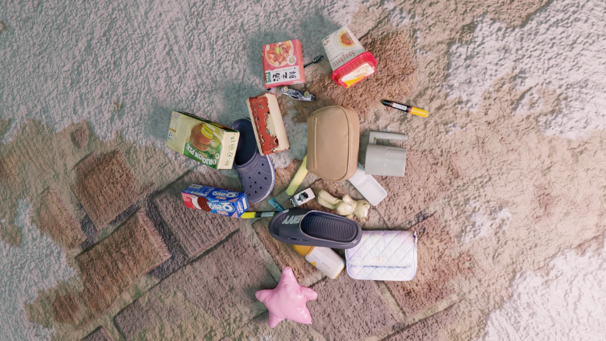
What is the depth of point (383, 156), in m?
1.115
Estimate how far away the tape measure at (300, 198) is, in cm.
123.4
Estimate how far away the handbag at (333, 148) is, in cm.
117.8
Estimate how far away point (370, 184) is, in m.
1.194
